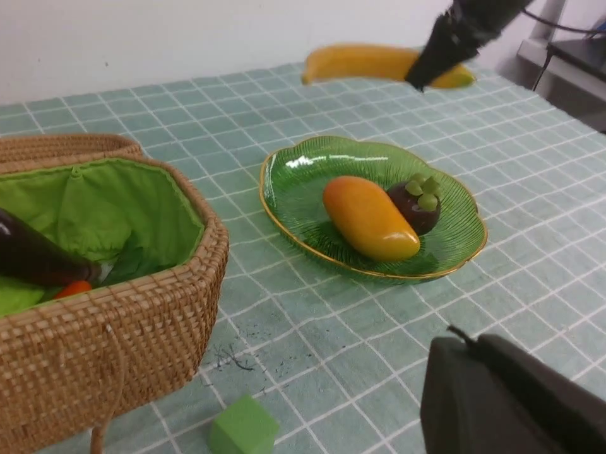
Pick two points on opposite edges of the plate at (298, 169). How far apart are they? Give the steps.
Actual size ≈ 24.6 cm
Opposite edges: (260, 183), (487, 234)
Size in pixels = √((487 − 260)² + (234 − 183)²) = 233 px
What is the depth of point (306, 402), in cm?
46.7
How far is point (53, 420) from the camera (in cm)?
37.3
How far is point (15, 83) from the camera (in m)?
0.73
